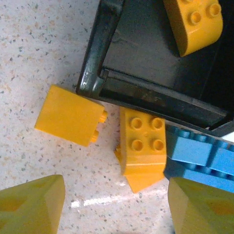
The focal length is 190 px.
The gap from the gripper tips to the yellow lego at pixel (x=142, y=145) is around 4.9 centimetres.
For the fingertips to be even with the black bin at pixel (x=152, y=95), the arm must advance 4.9 centimetres.
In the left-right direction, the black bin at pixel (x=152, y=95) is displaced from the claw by 2.3 centimetres right.
